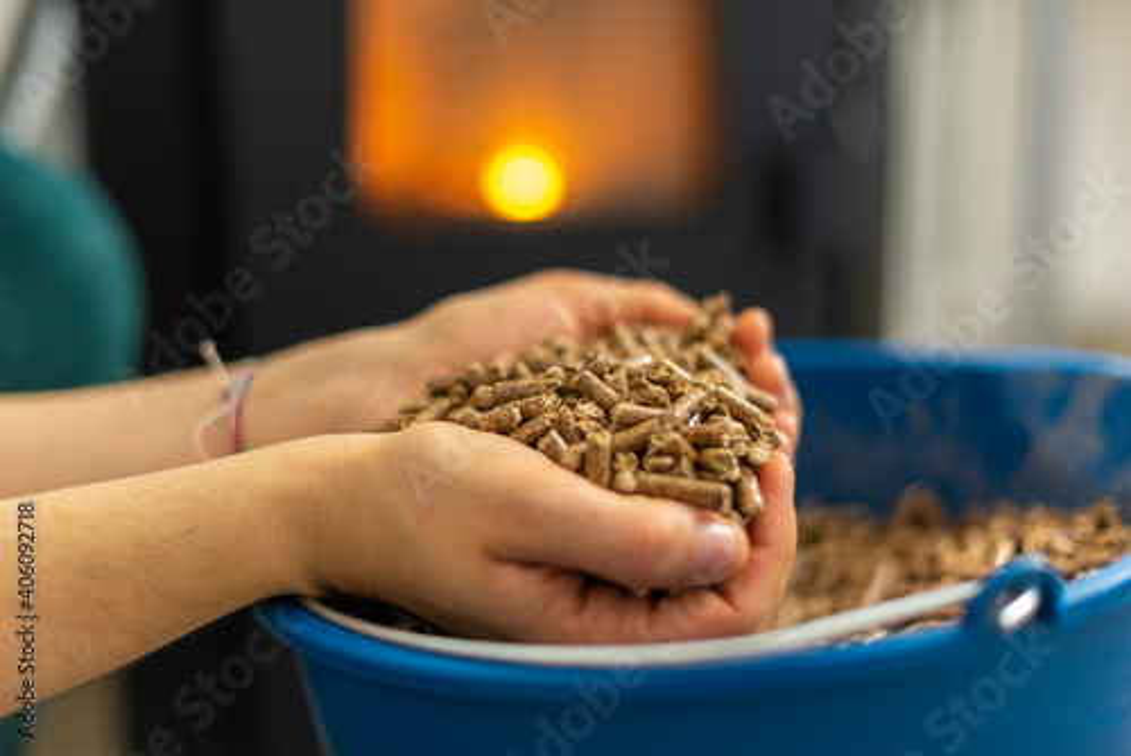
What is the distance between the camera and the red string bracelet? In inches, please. 28.0 inches
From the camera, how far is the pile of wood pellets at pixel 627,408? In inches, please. 22.2 inches
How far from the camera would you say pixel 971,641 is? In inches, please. 18.7 inches
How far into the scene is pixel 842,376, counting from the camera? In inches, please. 32.4 inches
